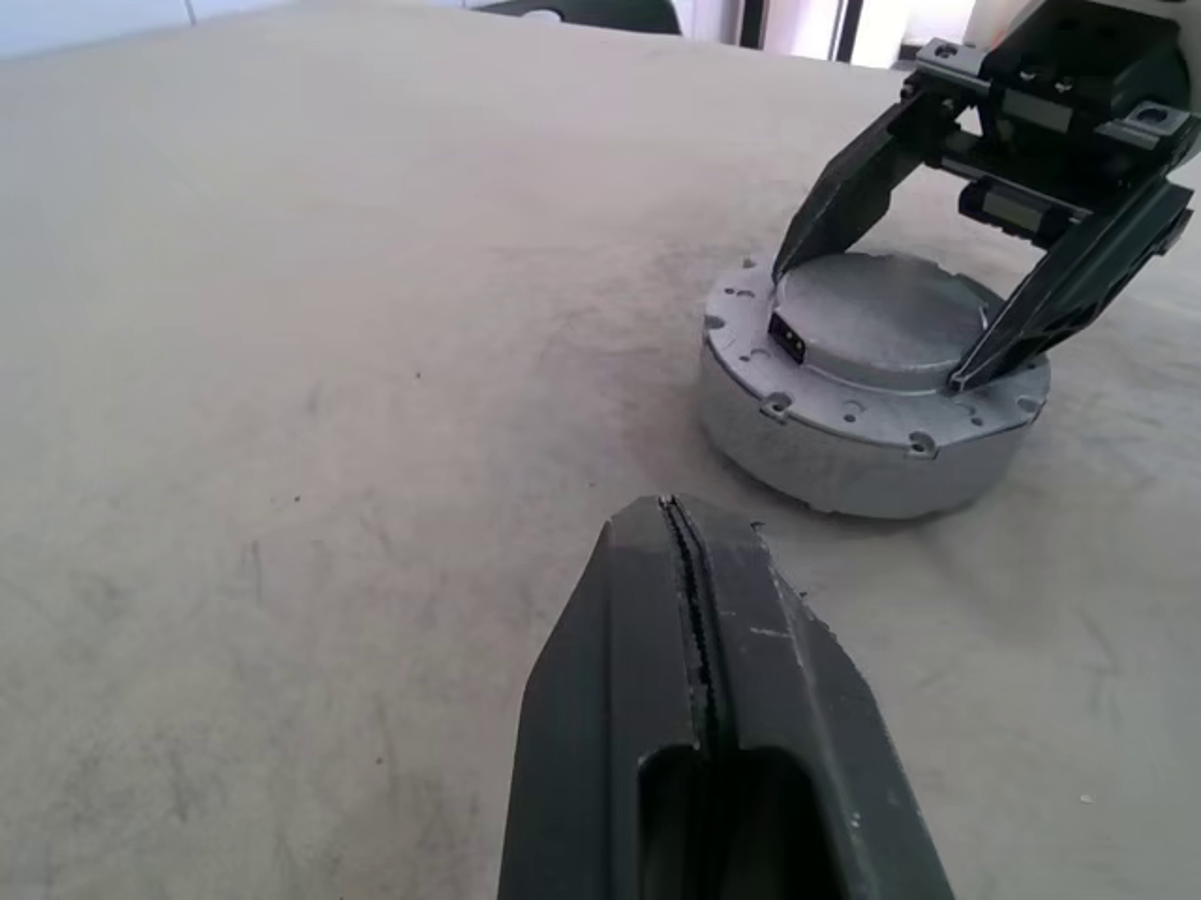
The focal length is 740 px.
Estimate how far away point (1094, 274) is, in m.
0.175
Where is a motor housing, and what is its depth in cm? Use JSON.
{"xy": [845, 460], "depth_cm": 18.0}
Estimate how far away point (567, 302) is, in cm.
27.3
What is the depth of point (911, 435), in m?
0.177
